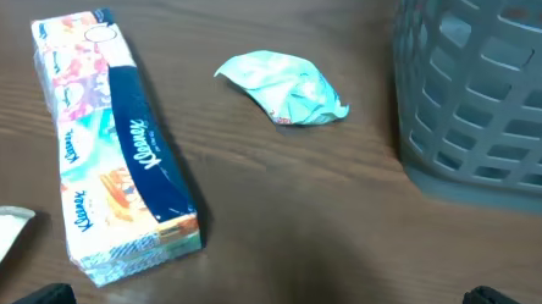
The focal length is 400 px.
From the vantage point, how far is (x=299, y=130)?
36.3 centimetres

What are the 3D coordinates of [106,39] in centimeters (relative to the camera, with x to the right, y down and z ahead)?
(-14.6, -9.9, 35.3)

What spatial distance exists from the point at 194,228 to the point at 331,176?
12.9 cm

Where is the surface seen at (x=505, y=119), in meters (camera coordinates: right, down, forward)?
(0.134, -0.019, 0.226)

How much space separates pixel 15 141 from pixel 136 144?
0.153 m

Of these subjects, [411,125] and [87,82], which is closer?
[411,125]

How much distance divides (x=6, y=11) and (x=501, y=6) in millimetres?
531

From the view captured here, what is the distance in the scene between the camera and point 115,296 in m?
0.253

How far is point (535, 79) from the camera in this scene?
20.2 centimetres

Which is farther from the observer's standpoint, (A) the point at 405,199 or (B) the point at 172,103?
(B) the point at 172,103

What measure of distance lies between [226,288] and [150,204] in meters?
0.076

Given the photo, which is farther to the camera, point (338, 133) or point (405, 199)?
point (338, 133)

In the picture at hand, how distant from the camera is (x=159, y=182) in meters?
0.248

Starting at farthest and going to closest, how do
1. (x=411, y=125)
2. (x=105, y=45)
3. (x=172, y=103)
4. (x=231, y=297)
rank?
(x=172, y=103), (x=105, y=45), (x=411, y=125), (x=231, y=297)

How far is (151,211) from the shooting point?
23.5 cm

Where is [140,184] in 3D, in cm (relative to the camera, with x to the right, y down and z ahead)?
(-8.1, 2.1, 24.5)

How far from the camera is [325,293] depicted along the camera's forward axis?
26.1cm

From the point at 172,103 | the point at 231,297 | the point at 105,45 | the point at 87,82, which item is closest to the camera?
the point at 231,297

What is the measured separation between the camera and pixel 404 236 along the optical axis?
0.292m

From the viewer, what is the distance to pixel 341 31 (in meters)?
0.483

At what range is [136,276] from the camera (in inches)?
10.36

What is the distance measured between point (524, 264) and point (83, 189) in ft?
1.001

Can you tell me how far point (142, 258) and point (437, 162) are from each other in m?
0.209
